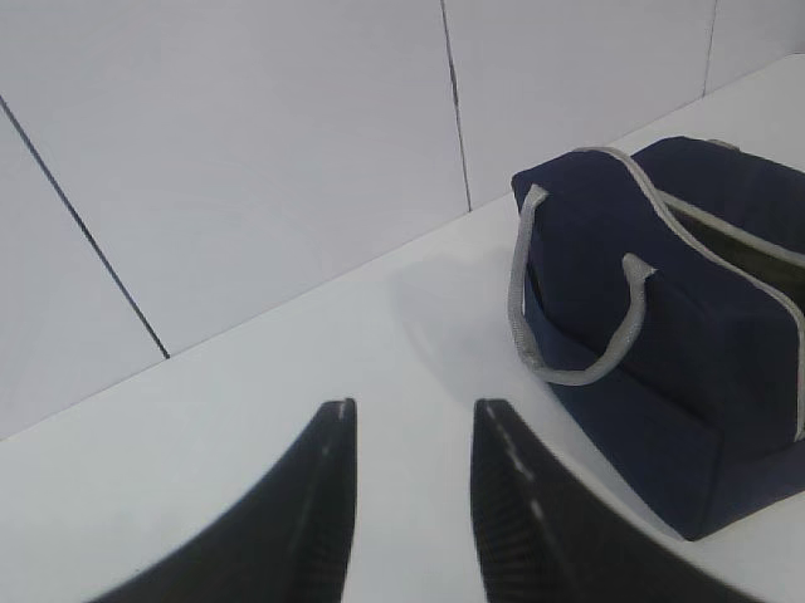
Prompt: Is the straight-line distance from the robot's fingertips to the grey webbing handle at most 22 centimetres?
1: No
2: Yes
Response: 1

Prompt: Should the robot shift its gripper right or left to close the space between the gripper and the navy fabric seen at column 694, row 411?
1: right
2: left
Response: 1

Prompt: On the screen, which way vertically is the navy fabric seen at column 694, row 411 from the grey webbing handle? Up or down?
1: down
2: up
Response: 1

